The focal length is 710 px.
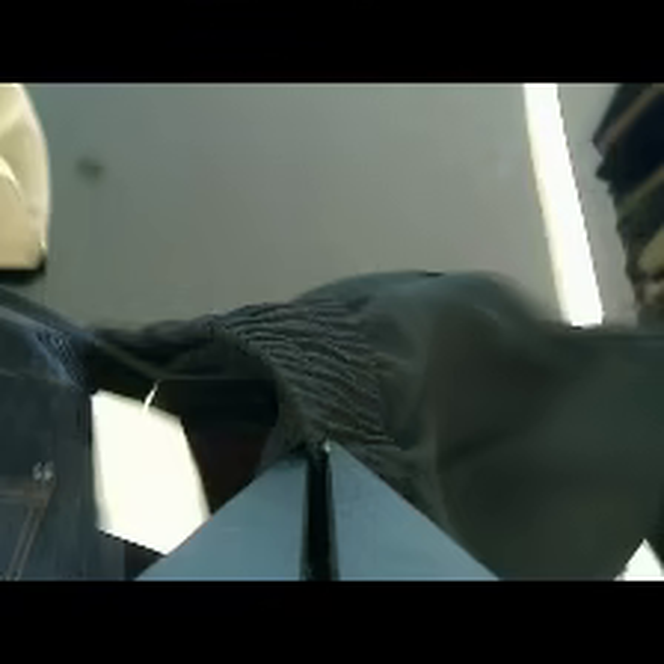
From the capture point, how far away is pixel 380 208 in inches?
24.68

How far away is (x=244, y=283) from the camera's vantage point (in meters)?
0.563

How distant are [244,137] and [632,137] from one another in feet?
1.341

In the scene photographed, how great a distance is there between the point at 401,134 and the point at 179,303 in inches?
10.80

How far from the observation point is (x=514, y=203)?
67.5 centimetres

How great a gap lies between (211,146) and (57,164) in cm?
12.4

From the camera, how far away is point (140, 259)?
545mm

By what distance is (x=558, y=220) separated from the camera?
0.684 m

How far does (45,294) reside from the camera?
514 mm

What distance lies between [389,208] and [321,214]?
65 mm

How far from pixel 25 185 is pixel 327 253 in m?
0.239

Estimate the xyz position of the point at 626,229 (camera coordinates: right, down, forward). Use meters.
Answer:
(0.316, -0.114, 0.708)

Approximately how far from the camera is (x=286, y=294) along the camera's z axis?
572 millimetres

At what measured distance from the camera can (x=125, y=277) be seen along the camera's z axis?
0.534 metres

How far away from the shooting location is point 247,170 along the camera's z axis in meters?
0.600

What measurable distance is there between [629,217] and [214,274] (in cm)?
43.1

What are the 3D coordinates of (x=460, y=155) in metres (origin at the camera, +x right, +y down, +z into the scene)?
(0.143, -0.178, 0.672)

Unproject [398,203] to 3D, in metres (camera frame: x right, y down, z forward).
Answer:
(0.080, -0.126, 0.635)
